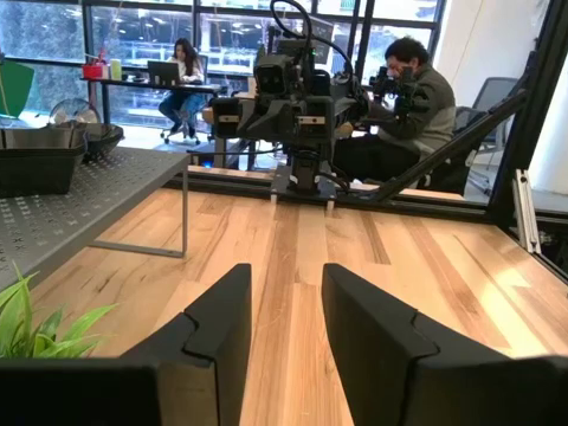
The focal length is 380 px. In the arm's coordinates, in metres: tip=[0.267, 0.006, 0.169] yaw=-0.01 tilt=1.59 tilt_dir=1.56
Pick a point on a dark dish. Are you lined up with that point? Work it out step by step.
Dark dish: pixel (21, 160)
Spot straight below the gripper: below the image
Error right in the image ≈ -0.182 m
Error up in the image ≈ 0.182 m
Image right, in the arm's axes = (cos(yaw), sin(yaw)) = (cos(-0.01), sin(-0.01)) = (1.000, -0.010)
Image up, in the arm's axes = (-sin(yaw), cos(yaw)) = (0.010, 1.000)
Move = error right * image right + error up * image up = -0.182 * (1.000, -0.010) + 0.182 * (0.010, 1.000) = (-0.180, 0.184) m
New position = tip + move = (0.267, 0.006) + (-0.180, 0.184) = (0.087, 0.190) m
Length of the move = sqrt((-0.180)^2 + 0.184^2) = 0.257 m
Lined up (within 0.02 m)? 0.257 >= 0.02, so no
